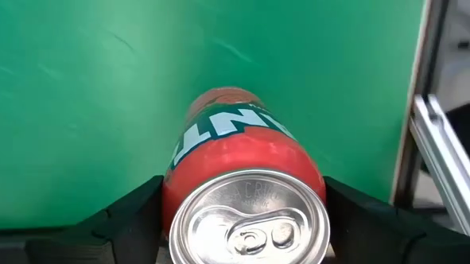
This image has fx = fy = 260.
Report fingertip-to-red can near (245,196) range. (in centimeters)
About 2.6 centimetres from the red can near (245,196).

